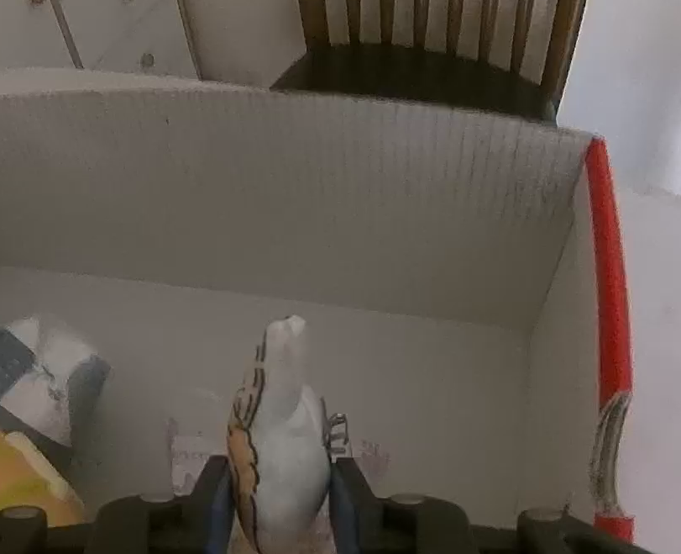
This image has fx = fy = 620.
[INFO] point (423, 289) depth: 251 mm
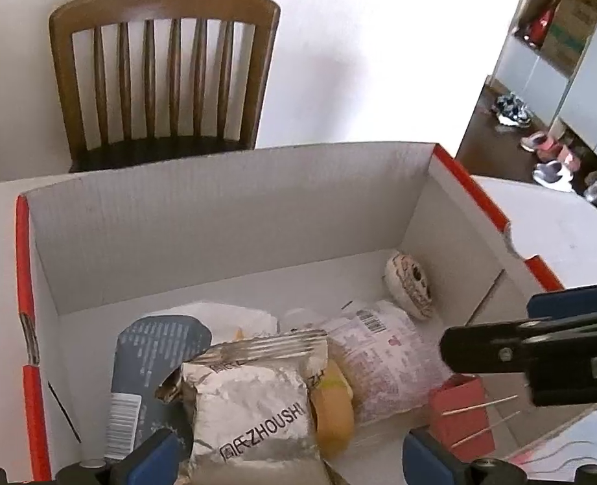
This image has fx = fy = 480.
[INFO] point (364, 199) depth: 349 mm
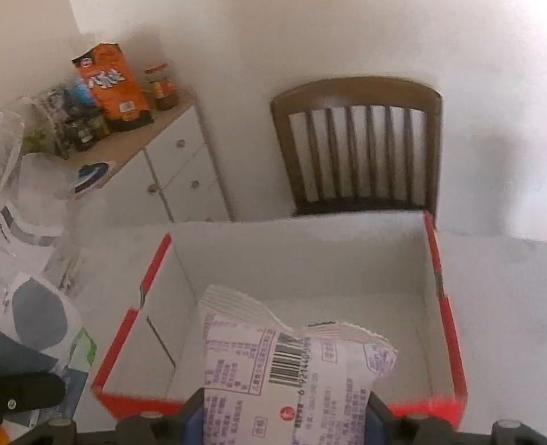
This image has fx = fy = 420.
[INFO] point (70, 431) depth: 76 mm
